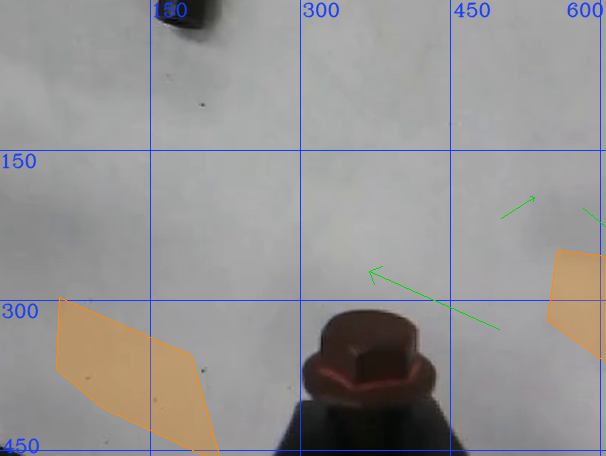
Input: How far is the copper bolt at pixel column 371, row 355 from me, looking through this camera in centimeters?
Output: 9cm
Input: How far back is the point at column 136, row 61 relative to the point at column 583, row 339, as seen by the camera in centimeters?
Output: 4cm
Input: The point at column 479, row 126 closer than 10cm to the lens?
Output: no
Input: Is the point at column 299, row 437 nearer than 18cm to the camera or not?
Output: yes
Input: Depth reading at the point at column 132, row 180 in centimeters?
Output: 30cm
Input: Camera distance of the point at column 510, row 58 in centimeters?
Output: 26cm
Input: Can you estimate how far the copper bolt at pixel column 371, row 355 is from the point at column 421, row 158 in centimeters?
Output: 19cm
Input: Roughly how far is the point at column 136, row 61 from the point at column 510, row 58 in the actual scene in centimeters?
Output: 15cm
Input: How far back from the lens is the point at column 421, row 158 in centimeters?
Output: 27cm
